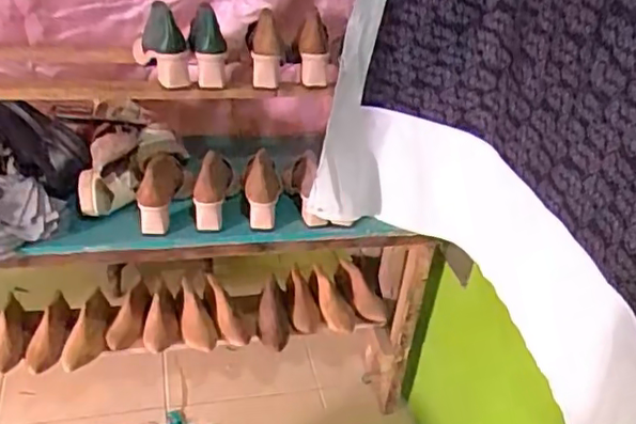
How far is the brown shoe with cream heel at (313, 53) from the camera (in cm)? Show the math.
Edges: (314, 8), (313, 88)
Real size across the view ~ 14.8 cm
Apparent size = sqrt((314 - 313)**2 + (88 - 8)**2) = 80 px
Focal length ~ 650 px
Distance = focal length * real size / apparent size = 650 * 14.8 / 80 = 120.2 cm
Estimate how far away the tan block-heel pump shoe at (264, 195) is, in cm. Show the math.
Edges: (258, 150), (267, 230)
Real size across the view ~ 15.8 cm
Apparent size = sqrt((267 - 258)**2 + (230 - 150)**2) = 81 px
Distance = focal length * real size / apparent size = 650 * 15.8 / 81 = 126.8 cm
